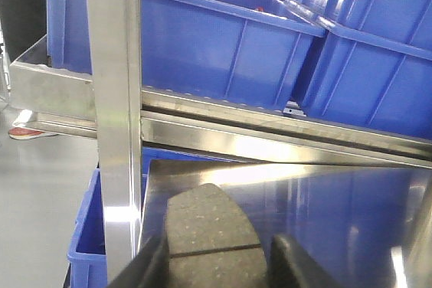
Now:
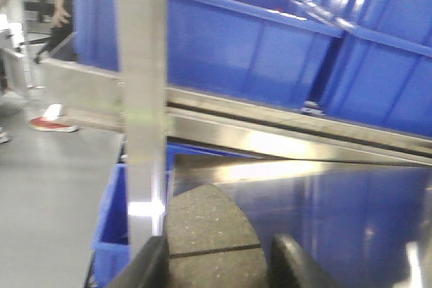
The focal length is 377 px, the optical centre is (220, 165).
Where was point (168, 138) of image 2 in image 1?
[144, 143]
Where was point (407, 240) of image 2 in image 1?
[391, 245]
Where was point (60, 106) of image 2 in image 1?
[31, 111]
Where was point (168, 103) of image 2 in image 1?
[143, 107]
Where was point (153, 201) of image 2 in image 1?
[131, 206]
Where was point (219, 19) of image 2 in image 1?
[196, 19]
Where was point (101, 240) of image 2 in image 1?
[77, 250]
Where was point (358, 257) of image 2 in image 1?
[340, 264]
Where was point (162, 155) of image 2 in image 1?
[139, 160]
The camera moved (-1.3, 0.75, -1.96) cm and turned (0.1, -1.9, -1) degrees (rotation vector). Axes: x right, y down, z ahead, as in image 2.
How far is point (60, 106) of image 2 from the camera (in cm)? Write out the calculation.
Same point in image 1: (31, 111)
Lens distortion: small
Corrected for the turn = (31, 111) rotated by (-0.1, 1.9, 1) degrees = (47, 109)
Disparity in x = 47 - 60 = -13 px
Pixels from centre = 47 - 220 = -173 px
Depth = (focal length × move right - pixels from centre × move ahead) / disparity = (377 × (-1.3) - (-173) × (-1.96)) / (-13) = (-490.1 - 339.08) / (-13) = -829.18 / (-13) = 63.8 cm
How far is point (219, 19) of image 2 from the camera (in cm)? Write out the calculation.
Same point in image 1: (196, 19)
Lens distortion: small
Corrected for the turn = (196, 19) rotated by (-0.1, 1.9, 1) degrees = (211, 20)
Disparity in x = 211 - 219 = -8 px, too small to triangulate
Estimated depth ≈ 65.9 cm
